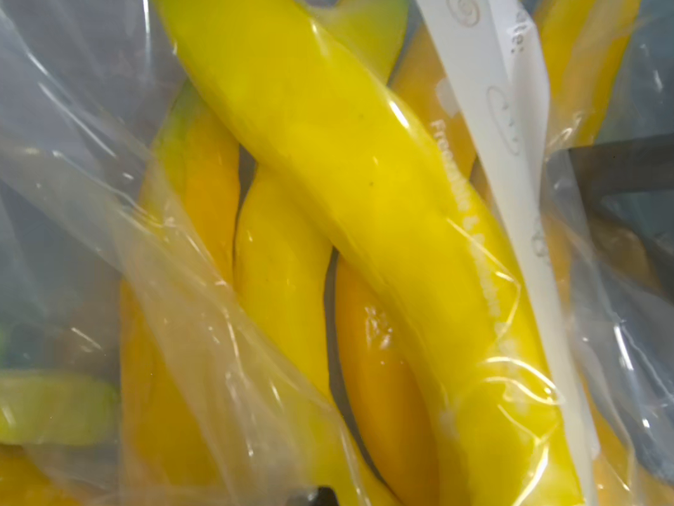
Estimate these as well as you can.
<question>Range to pixel (x=433, y=117)? Answer in cm. Tell me briefly.</question>
<answer>Pixel (x=433, y=117) is at a depth of 11.0 centimeters.</answer>
<question>Range to pixel (x=334, y=482)? Answer in cm. Tell me briefly.</question>
<answer>Pixel (x=334, y=482) is at a depth of 9.6 centimeters.</answer>
<question>Range to pixel (x=470, y=404)? Answer in cm. Tell me briefly.</question>
<answer>Pixel (x=470, y=404) is at a depth of 9.7 centimeters.</answer>
<question>Range to pixel (x=353, y=122)? Answer in cm. Tell me briefly.</question>
<answer>Pixel (x=353, y=122) is at a depth of 9.7 centimeters.</answer>
<question>Range to pixel (x=306, y=477)? Answer in cm. Tell me briefly.</question>
<answer>Pixel (x=306, y=477) is at a depth of 9.3 centimeters.</answer>
<question>Range to pixel (x=492, y=79)? Answer in cm. Tell me briefly.</question>
<answer>Pixel (x=492, y=79) is at a depth of 11.1 centimeters.</answer>
<question>How far from the camera would you say pixel (x=435, y=380) is? Answer in cm. Tell me briefly.</question>
<answer>Looking through the camera, pixel (x=435, y=380) is about 9.9 centimeters away.</answer>
<question>How long would a straight line from pixel (x=306, y=477) to pixel (x=433, y=117) be? Answer in cm. Tell me briefly.</question>
<answer>Measured in 3D, the distance from pixel (x=306, y=477) to pixel (x=433, y=117) is 8.6 centimeters.</answer>
